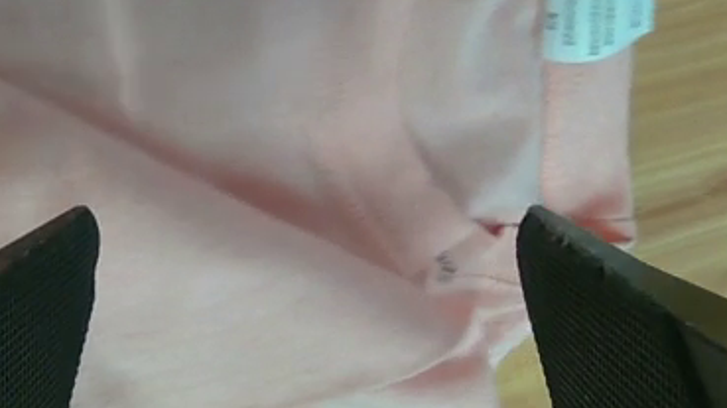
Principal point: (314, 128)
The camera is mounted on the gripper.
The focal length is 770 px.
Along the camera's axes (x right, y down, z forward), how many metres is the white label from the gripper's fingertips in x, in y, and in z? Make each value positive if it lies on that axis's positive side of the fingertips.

(0.073, -0.050, 0.045)

